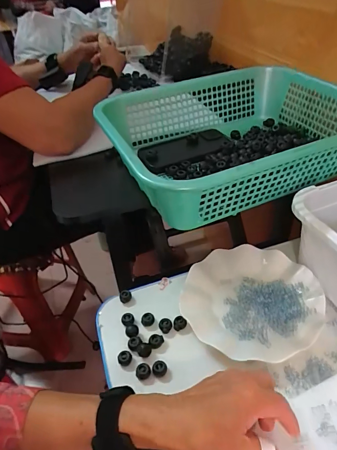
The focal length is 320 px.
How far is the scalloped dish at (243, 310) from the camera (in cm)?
45.1
